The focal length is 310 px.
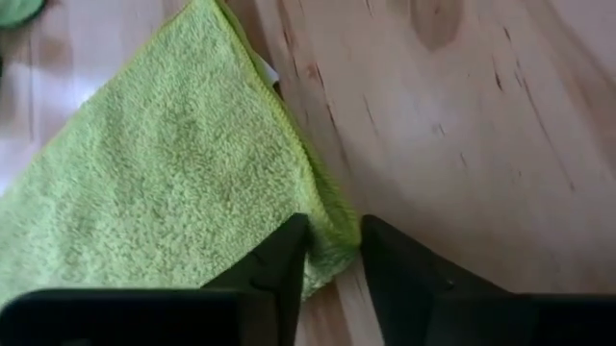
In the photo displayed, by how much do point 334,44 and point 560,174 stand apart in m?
0.09

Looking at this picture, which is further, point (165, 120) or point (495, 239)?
point (165, 120)

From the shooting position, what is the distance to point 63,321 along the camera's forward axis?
34 millimetres

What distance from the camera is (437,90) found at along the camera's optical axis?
10.7 centimetres

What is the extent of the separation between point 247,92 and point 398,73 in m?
0.06

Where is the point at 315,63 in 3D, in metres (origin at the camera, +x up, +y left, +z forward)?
(0.046, -0.002, 0.127)

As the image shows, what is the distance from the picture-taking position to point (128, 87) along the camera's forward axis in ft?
0.54

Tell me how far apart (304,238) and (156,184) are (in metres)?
0.09

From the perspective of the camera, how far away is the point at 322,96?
0.12 m

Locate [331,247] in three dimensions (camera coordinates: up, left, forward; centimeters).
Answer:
(-2.3, -0.7, 10.2)

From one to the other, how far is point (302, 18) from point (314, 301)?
0.11m

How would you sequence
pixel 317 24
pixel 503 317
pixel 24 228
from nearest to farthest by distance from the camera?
1. pixel 503 317
2. pixel 317 24
3. pixel 24 228

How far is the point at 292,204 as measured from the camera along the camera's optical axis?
11.4 cm

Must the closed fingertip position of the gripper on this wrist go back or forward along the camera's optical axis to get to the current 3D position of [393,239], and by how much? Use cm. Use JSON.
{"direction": "back", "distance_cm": 2.6}

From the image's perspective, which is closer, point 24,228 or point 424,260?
point 424,260

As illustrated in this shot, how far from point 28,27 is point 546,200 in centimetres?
32.5

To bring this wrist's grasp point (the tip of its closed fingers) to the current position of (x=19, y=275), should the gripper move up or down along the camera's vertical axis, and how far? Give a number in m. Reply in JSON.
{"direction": "down", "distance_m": 0.038}

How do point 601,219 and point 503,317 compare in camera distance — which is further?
point 601,219

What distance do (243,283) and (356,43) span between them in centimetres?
9.9

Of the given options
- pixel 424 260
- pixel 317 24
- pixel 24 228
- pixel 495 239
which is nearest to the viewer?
pixel 424 260

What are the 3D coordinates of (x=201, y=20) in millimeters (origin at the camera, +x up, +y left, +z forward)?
(75, 53, 149)

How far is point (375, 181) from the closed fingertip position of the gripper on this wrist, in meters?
0.02

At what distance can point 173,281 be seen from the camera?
13.5 centimetres

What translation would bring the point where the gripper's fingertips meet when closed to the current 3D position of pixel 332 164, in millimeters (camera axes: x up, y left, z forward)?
(23, 2, 8)

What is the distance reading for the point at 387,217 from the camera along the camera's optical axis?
107 millimetres

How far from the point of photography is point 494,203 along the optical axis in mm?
95

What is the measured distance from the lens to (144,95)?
0.521 ft
